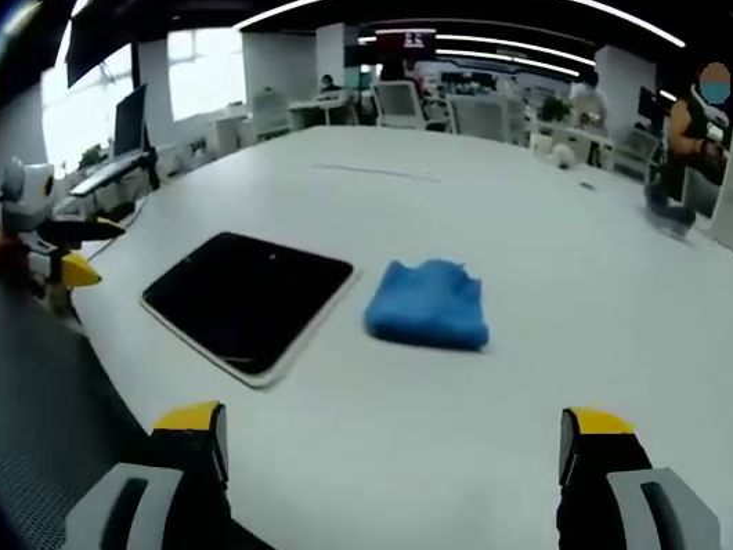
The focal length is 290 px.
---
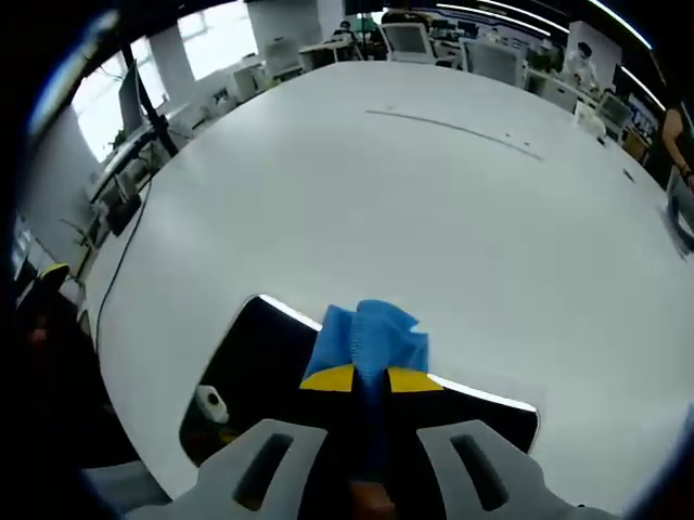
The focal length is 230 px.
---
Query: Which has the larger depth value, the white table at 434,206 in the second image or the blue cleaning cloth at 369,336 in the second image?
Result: The white table sits farther back.
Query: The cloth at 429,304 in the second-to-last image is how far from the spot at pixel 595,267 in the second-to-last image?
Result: They're about 0.259 m apart.
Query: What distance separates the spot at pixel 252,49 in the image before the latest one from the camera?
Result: It's about 4.126 m away.
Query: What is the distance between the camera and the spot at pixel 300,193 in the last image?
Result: It's 0.221 m away.
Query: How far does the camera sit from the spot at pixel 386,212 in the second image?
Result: It's 0.195 m away.
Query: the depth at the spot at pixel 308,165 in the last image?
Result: Its depth is about 0.248 m.
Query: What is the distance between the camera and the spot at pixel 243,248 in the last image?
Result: About 0.191 m from the camera.
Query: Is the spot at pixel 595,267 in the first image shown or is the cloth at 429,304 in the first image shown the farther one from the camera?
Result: That's the spot at pixel 595,267 in the first image shown.
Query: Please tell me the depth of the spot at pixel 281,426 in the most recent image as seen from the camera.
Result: I'd say 0.054 m.
